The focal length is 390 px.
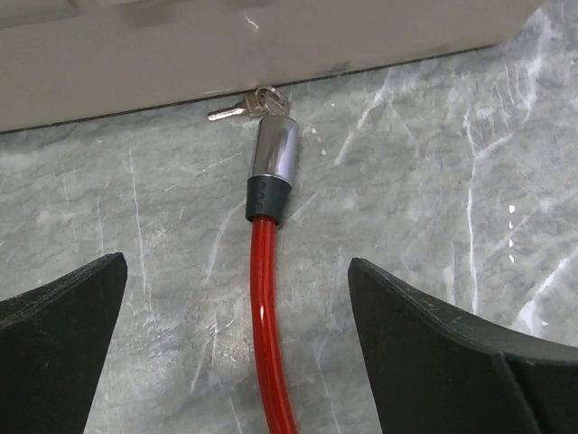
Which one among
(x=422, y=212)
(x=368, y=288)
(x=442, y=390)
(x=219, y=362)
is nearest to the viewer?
(x=442, y=390)

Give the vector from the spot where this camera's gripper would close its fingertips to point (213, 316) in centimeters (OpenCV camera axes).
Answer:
(-2.0, 3.5, 5.8)

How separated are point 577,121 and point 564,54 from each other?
51 millimetres

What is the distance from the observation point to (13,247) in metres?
0.214

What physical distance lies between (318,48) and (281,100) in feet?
0.122

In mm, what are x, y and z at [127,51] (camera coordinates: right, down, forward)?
(-81, -83, 188)

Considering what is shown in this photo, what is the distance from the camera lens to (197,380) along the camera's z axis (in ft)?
0.640

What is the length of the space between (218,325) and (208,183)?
0.084 m

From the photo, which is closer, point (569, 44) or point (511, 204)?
point (511, 204)

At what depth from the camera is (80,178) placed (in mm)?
230

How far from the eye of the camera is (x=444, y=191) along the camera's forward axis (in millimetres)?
236

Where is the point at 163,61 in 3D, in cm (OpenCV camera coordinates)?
(-6.7, -8.2, 20.2)

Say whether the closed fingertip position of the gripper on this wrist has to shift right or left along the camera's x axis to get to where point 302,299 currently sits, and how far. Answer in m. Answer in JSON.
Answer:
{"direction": "right", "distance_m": 0.028}

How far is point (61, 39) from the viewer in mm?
170

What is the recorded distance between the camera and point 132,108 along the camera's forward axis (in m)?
0.238

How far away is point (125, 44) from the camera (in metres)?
0.183

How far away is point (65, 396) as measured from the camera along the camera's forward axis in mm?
98

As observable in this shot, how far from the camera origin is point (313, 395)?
195 mm

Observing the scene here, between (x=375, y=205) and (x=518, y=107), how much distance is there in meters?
0.115

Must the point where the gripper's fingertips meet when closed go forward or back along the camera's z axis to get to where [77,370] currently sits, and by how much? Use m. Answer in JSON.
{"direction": "back", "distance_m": 0.043}

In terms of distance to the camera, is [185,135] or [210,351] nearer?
[210,351]

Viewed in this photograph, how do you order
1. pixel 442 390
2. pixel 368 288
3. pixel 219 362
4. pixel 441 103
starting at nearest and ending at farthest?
pixel 442 390 < pixel 368 288 < pixel 219 362 < pixel 441 103

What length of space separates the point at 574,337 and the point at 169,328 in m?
0.209

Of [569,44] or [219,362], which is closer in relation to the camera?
[219,362]

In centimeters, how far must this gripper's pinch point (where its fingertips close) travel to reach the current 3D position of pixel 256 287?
5.5

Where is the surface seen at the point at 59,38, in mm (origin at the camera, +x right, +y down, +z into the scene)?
(-106, -82, 169)

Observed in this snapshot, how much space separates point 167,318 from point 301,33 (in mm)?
168
